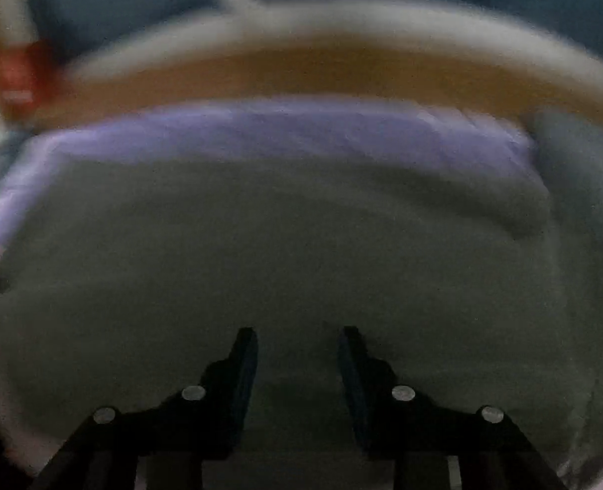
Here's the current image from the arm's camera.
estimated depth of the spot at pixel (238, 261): 17.0 cm
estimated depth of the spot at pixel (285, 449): 10.6 cm
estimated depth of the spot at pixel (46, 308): 16.2 cm
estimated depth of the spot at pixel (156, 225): 20.2 cm
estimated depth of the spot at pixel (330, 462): 10.1 cm
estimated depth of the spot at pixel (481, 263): 15.0 cm
